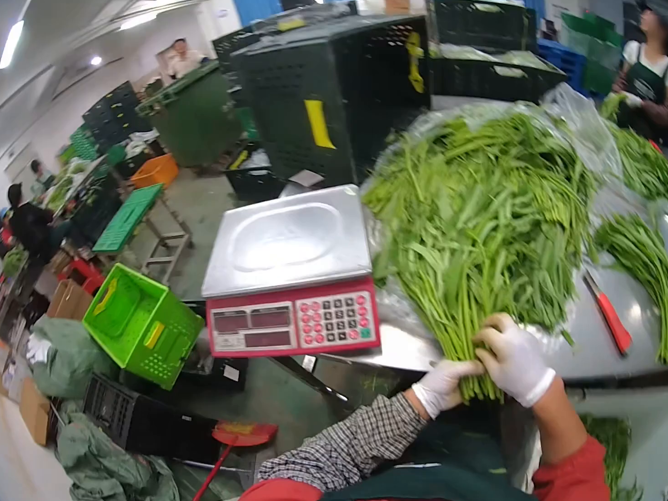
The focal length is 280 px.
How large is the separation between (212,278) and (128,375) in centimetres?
125.2

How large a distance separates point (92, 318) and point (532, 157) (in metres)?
1.993

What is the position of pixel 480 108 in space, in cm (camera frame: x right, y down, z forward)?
(41.1, -40.0, 63.4)

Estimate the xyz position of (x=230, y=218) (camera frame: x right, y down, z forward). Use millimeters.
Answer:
(-213, -65, 544)

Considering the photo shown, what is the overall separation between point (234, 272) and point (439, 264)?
0.338m

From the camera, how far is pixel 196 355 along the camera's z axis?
51.08 inches

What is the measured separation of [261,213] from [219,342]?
0.845ft

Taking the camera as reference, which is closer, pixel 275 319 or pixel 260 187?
pixel 275 319

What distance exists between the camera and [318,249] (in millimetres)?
455

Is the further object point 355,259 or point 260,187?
point 260,187

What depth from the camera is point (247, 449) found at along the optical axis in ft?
3.252

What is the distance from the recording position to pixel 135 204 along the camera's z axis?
4.855 feet

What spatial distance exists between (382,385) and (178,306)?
94.8 centimetres

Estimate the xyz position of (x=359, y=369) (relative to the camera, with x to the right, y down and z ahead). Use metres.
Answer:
(0.120, 0.572, 1.246)

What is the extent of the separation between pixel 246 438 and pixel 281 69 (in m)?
1.371

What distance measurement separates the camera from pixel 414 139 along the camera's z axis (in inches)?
27.17

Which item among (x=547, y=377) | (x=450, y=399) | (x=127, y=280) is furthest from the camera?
(x=127, y=280)

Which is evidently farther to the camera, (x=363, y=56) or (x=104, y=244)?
(x=104, y=244)

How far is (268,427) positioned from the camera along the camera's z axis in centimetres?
107.7

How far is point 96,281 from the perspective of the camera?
2.000 metres

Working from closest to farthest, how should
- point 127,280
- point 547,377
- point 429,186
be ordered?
1. point 547,377
2. point 429,186
3. point 127,280

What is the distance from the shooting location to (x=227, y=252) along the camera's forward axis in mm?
490

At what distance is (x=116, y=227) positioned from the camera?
1.399 m
